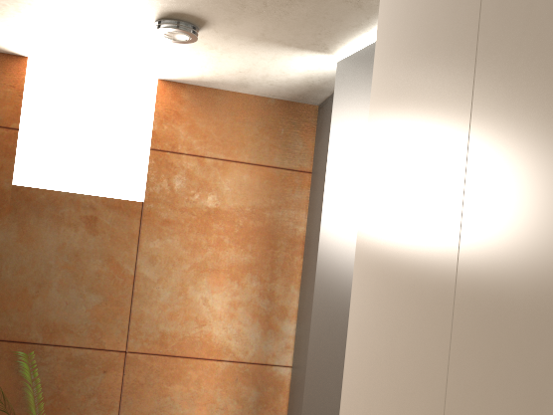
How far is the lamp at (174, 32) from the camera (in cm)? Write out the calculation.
Edges: (156, 28), (198, 33)
Real size ~ 16.3 cm
Apparent size = sqrt((198 - 156)**2 + (33 - 28)**2) = 42 px
Focal length ~ 880 px
Depth = focal length * real size / apparent size = 880 * 16.3 / 42 = 341.5 cm
